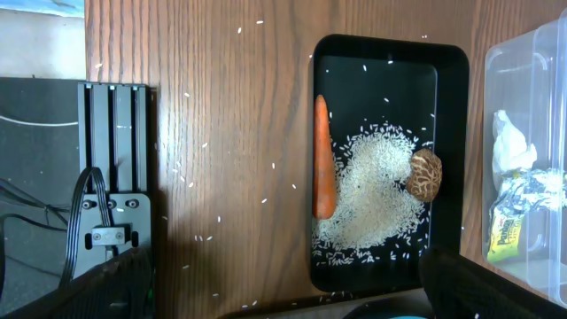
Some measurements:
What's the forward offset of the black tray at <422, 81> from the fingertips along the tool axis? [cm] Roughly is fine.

29 centimeters.

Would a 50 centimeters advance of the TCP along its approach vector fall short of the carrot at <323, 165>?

No.

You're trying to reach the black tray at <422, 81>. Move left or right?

Right.

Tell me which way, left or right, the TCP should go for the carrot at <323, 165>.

Right.

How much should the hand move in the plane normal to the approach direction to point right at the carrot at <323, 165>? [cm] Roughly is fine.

Right by 4 centimeters, down by 7 centimeters.

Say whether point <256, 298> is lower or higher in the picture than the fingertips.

Lower.

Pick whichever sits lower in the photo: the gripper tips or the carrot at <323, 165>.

The gripper tips.

